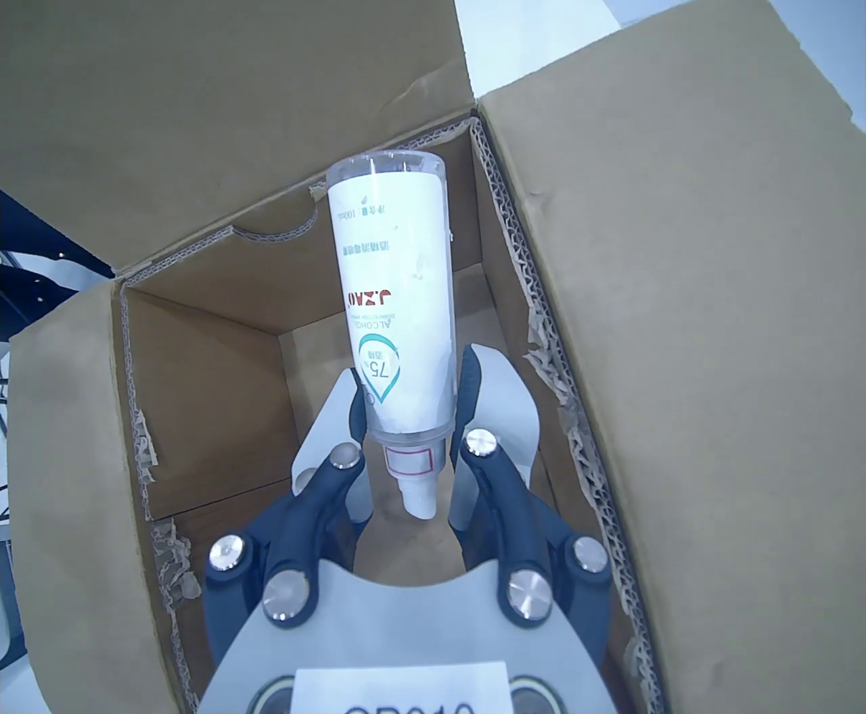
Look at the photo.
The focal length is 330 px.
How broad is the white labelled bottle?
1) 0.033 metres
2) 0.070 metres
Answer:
1)
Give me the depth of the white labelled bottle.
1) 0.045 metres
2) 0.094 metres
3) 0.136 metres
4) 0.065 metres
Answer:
2)
